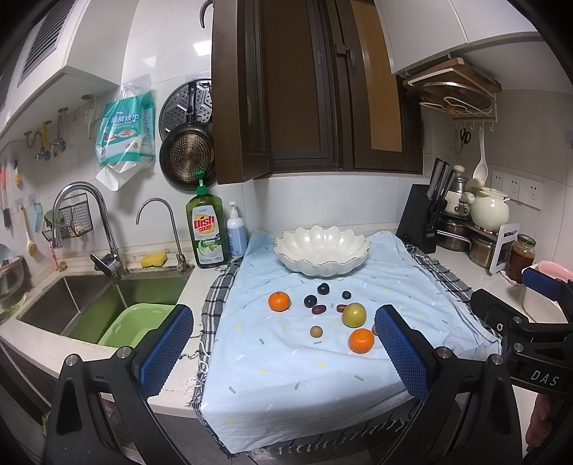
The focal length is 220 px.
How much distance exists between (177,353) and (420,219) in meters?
0.765

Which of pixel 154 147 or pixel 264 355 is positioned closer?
pixel 264 355

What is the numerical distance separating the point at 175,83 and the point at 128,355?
813 millimetres

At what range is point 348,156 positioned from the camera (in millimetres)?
774

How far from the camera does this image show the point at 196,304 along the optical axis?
49.0 cm

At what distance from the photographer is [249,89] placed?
0.554m

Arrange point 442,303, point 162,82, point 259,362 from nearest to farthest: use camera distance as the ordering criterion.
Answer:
point 259,362 → point 442,303 → point 162,82

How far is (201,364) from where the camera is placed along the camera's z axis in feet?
1.047

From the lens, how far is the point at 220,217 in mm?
636

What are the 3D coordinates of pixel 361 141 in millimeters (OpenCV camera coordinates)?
(302, -396, 751)

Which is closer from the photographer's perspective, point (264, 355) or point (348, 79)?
point (264, 355)

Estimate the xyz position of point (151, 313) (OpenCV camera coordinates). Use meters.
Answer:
(-0.471, 0.252, 0.654)

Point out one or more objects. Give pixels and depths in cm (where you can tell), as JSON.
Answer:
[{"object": "sink", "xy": [72, 304]}, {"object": "dish soap bottle", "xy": [207, 229], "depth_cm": 62.4}, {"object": "small brown fruit", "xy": [316, 331], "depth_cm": 38.0}, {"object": "checked cloth", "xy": [214, 304], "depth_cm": 48.9}, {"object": "light blue cloth", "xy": [286, 372], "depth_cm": 30.6}, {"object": "white scalloped bowl", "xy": [321, 250], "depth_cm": 72.3}]

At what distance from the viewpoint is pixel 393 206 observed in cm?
79.9

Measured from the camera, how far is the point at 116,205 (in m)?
0.658

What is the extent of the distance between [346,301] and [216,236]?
412 millimetres

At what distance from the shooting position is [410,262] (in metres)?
0.616

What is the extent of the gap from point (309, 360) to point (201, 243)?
466 millimetres
